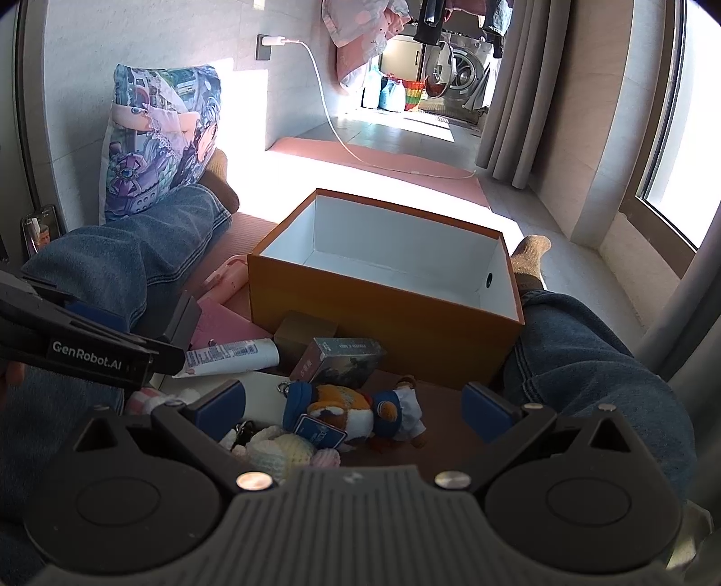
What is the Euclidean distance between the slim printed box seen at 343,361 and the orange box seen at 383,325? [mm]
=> Around 62 millimeters, point to point.
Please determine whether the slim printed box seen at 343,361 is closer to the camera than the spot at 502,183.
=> yes
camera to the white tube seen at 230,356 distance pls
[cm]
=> Estimated at 31.8 centimeters.
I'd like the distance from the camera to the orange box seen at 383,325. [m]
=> The orange box seen at 383,325 sits about 0.347 meters away.
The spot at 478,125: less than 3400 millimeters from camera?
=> yes
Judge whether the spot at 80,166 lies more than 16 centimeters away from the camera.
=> yes
